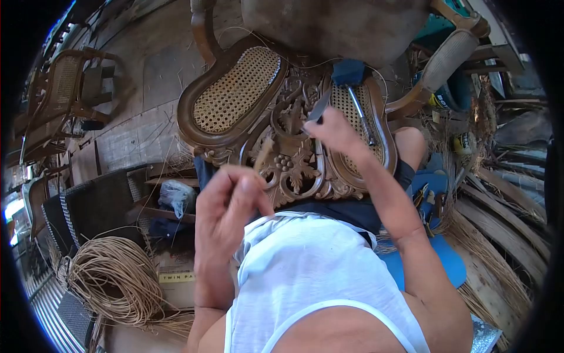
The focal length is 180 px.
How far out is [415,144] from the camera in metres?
0.41

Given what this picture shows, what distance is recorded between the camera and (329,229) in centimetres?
34.3

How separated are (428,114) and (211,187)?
126.9 cm

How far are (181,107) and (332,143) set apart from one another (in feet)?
1.14

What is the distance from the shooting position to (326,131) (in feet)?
1.10

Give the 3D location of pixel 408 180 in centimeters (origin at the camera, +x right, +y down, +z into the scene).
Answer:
(36.3, -1.4, 43.0)

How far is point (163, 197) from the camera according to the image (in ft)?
2.31

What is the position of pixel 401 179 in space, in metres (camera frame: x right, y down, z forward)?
(0.332, -0.018, 0.428)

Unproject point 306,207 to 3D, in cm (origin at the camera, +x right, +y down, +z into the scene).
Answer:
(5.8, 5.3, 42.8)

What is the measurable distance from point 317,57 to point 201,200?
2.050 ft

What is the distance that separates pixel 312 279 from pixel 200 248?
0.504 feet

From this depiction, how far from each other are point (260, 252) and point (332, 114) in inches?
12.22

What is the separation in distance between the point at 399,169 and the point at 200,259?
504 mm

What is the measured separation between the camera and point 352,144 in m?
0.31

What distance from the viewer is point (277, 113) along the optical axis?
46.1 centimetres

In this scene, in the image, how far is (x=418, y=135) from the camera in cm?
42.1

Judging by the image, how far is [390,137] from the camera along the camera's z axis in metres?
0.43

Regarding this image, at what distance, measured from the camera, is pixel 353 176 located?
0.44 metres
